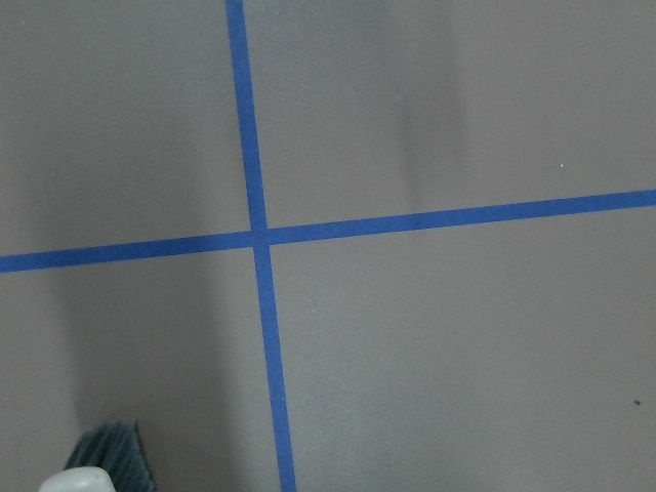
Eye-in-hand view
is the point at (585,84) closer than 100 mm to the camera Answer: No
Quick one: depth of the point at (334,330)? Measure in millimeters. Answer: 297
Looking at this photo, what's the depth of the point at (241,17)? Measure in millimeters. Answer: 273
